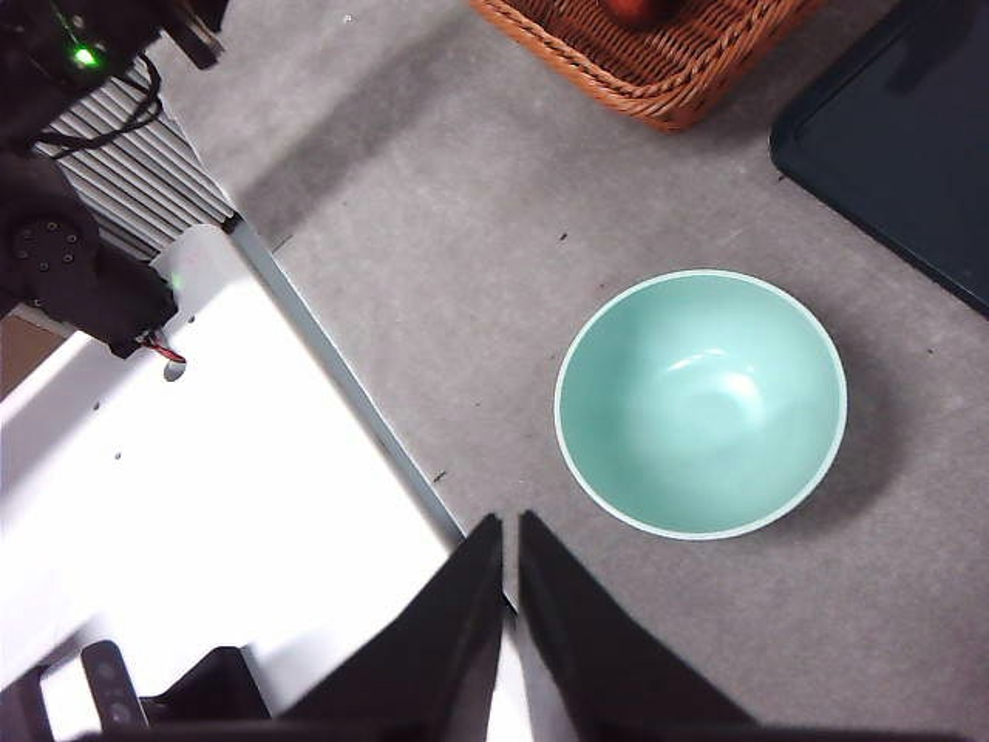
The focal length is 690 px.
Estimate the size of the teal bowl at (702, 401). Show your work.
Real size ~ 11.7 cm
Edge pixels: (555, 405), (846, 405)
Size in pixels = 846 - 555 = 291 px
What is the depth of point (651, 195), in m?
0.40
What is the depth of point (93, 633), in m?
0.43
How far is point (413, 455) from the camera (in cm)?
39.6
